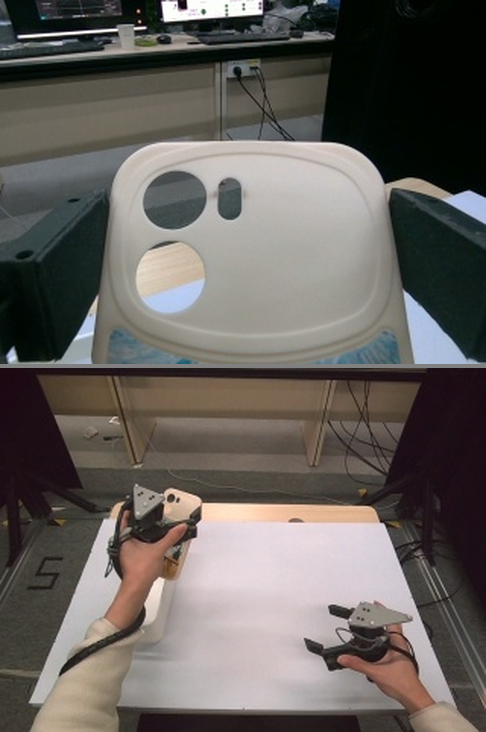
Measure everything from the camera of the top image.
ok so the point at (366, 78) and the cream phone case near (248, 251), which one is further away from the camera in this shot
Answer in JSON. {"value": "point at (366, 78)"}
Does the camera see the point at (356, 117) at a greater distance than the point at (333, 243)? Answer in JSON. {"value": true}
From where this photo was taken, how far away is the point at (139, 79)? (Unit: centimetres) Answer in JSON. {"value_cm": 141}
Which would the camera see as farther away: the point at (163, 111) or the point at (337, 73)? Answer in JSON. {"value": "point at (163, 111)"}
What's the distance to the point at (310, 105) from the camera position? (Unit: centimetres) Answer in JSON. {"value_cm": 183}
